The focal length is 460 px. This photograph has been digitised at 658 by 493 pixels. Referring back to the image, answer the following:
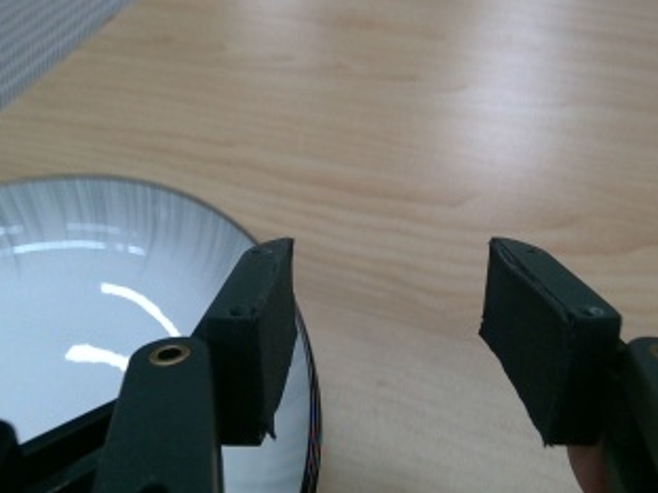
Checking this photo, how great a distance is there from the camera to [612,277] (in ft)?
0.649

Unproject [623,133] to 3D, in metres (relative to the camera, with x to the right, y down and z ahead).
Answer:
(0.172, -0.066, 0.258)

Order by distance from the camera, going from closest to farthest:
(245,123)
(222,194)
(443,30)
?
(222,194), (245,123), (443,30)

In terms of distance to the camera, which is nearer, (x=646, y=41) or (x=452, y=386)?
(x=452, y=386)

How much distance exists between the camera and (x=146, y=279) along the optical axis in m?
0.171

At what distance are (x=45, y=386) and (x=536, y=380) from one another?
0.160 m

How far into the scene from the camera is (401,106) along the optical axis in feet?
0.909

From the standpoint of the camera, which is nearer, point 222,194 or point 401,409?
point 401,409

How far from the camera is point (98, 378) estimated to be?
0.535ft

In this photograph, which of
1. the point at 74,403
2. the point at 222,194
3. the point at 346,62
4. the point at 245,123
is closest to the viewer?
the point at 74,403

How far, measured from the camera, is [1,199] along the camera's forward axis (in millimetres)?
170

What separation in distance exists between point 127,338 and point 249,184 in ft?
0.330

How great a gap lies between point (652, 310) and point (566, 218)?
0.186 ft

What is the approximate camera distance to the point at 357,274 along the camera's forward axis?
20.2 centimetres

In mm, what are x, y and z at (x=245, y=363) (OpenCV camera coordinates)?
(-13, 19, 74)

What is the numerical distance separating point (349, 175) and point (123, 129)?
13.4 cm

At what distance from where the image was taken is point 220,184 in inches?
9.38

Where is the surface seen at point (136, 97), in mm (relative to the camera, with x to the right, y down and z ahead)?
(-117, -91, 286)

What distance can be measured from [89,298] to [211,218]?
5.8 cm

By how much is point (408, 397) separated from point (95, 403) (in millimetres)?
109

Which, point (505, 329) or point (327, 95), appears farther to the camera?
point (327, 95)

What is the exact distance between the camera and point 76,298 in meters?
0.172

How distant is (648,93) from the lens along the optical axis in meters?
0.282
